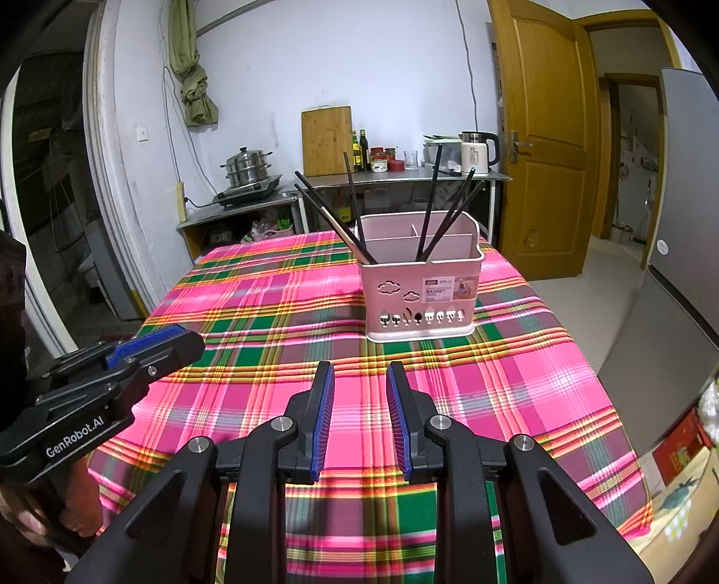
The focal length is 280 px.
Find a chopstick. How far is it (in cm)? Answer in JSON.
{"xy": [360, 232], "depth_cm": 32.7}
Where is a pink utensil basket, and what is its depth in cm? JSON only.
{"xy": [413, 301], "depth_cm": 32.7}
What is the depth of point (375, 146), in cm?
154.2
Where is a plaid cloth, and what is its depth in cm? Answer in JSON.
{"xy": [275, 307], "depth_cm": 45.6}
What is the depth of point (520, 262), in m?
1.571
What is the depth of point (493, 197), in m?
1.275
